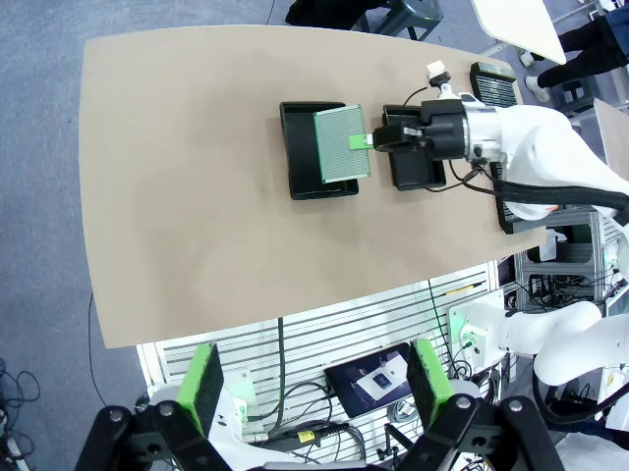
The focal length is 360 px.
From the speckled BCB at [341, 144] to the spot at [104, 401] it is 1459 mm.
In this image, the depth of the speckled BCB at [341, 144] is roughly 553 mm.
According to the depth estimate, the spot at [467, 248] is 823 mm from the camera.
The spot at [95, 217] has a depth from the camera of 534 mm.
